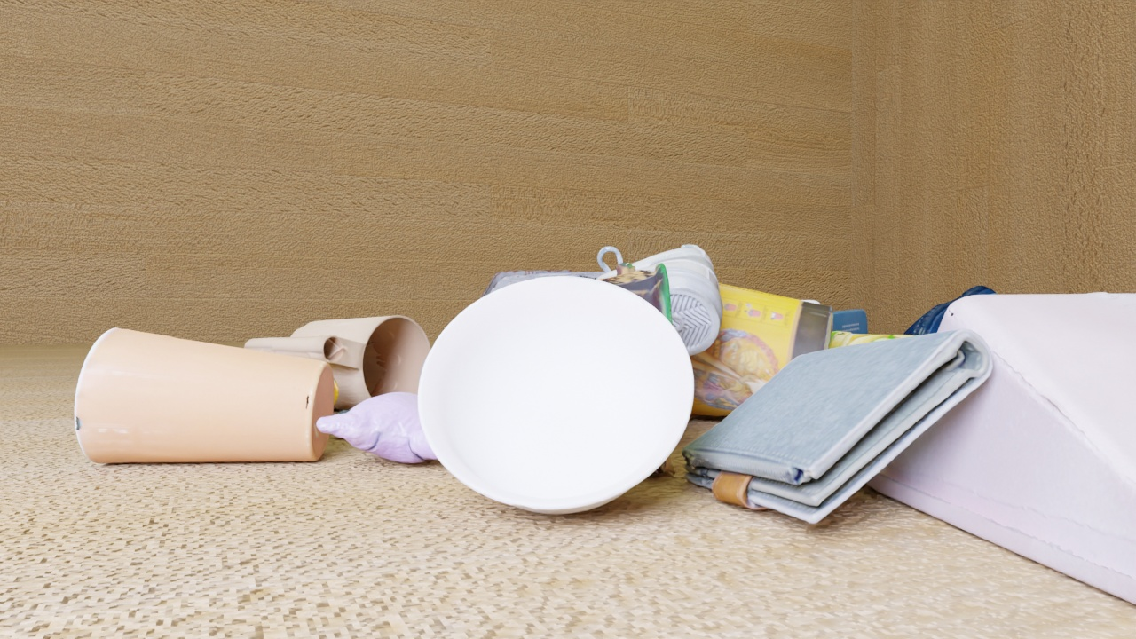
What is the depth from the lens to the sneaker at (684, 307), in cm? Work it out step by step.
Edges: (493, 276), (714, 341)
Real size across the view ~ 17.1 cm
Size in pixels = sqrt((714 - 493)**2 + (341 - 276)**2) = 230 px
Focal length ~ 810 px
Distance = focal length * real size / size in pixels = 810 * 17.1 / 230 = 60.2 cm
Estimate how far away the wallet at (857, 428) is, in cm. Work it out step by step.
Edges: (745, 506), (965, 330)
Real size across the view ~ 12.8 cm
Size in pixels = sqrt((965 - 745)**2 + (506 - 330)**2) = 282 px
Distance = focal length * real size / size in pixels = 810 * 12.8 / 282 = 36.8 cm
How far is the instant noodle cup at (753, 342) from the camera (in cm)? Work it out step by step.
Edges: (693, 413), (831, 309)
Real size across the view ~ 13.6 cm
Size in pixels = sqrt((831 - 693)**2 + (413 - 309)**2) = 173 px
Distance = focal length * real size / size in pixels = 810 * 13.6 / 173 = 63.7 cm
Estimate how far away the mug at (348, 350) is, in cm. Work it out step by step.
Edges: (244, 346), (425, 334)
Real size across the view ~ 15.4 cm
Size in pixels = sqrt((425 - 244)**2 + (346 - 334)**2) = 181 px
Distance = focal length * real size / size in pixels = 810 * 15.4 / 181 = 68.9 cm
